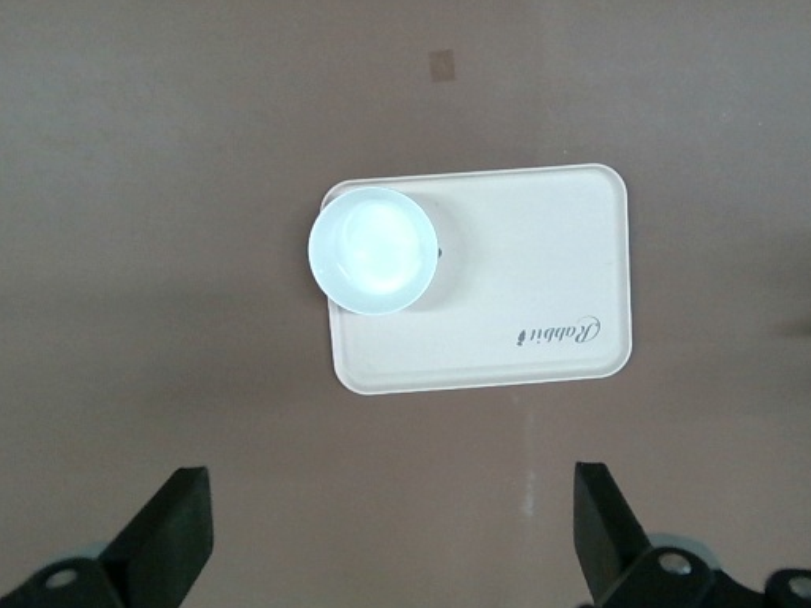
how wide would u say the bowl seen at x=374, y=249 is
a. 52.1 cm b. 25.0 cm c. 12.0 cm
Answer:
c
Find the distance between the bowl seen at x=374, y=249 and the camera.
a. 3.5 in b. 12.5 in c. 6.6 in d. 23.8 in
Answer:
d
